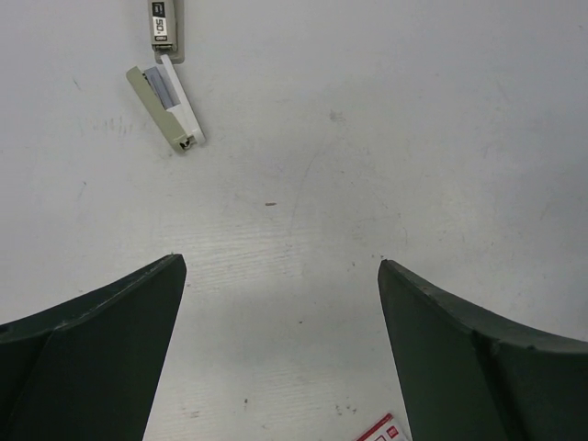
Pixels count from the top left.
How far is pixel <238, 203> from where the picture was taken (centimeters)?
39.8 cm
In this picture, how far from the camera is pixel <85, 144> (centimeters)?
39.3 cm
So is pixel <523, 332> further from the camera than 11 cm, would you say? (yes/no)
no
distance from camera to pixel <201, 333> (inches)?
14.8 in
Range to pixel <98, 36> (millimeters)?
410 mm
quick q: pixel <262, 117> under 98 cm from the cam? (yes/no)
yes
